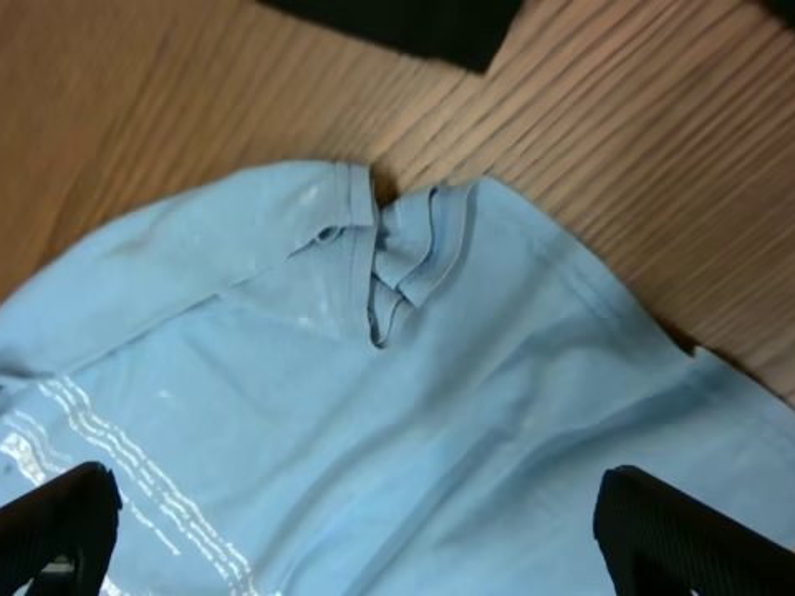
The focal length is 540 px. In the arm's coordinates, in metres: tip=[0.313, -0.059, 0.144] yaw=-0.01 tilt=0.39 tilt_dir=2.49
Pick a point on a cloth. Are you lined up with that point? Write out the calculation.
Cloth: pixel (358, 381)
Spot straight below the gripper: (466, 309)
Gap right in the picture ≈ -0.051 m
Gap up in the picture ≈ -0.041 m
Picture right, in the arm's axes = (cos(yaw), sin(yaw)) = (cos(-0.01), sin(-0.01)) = (1.000, -0.010)
Picture up, in the arm's axes = (-sin(yaw), cos(yaw)) = (0.010, 1.000)
Move = gap right × picture right + gap up × picture up = -0.051 × (1.000, -0.010) + (-0.041) × (0.010, 1.000) = (-0.051, -0.040) m
Target = tip + move = (0.313, -0.059) + (-0.051, -0.040) = (0.262, -0.099) m
Length of the move = √((-0.051)² + (-0.040)²) = 0.065 m
Lined up (within 0.02 m)? 0.065 ≥ 0.02, so no
